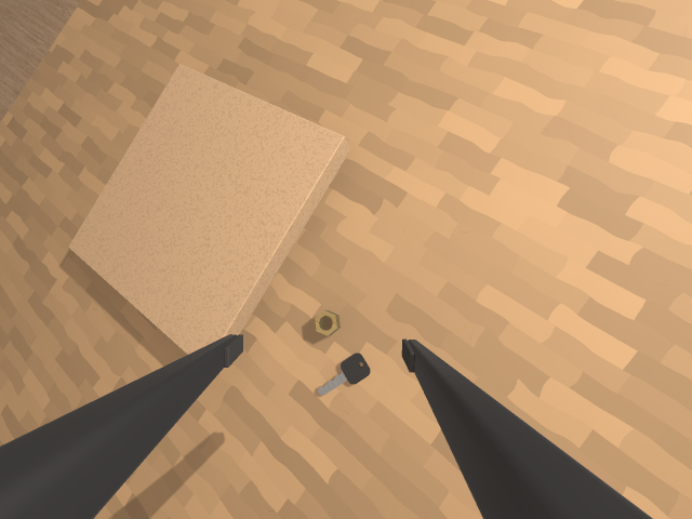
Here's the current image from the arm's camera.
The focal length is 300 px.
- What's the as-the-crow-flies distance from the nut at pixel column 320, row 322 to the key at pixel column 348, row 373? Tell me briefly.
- Straight line: 0.049 metres.
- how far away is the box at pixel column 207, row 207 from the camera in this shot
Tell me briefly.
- Roughly 0.295 metres.
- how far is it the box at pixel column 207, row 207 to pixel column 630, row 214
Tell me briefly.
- Just about 0.357 metres.
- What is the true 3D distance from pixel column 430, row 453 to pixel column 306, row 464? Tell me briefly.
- ~0.104 metres
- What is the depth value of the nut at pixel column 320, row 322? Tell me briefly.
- 0.262 metres, roughly.
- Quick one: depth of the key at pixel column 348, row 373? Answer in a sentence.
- It's about 0.252 metres away.
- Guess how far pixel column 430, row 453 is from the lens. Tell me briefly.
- 0.229 metres or so.
